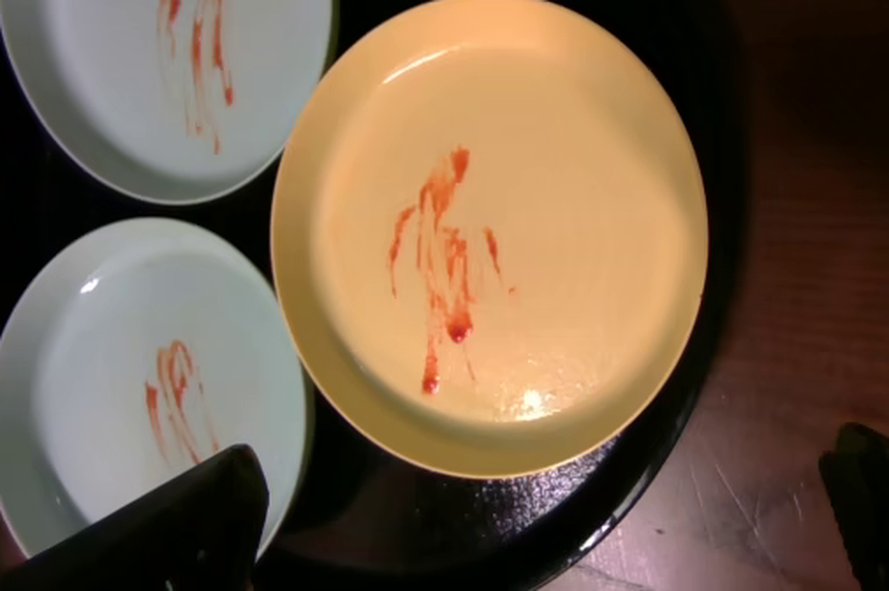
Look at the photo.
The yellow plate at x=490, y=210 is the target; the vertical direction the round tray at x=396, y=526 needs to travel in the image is up.
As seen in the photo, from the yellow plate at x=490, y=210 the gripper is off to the right.
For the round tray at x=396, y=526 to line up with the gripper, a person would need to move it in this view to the right.
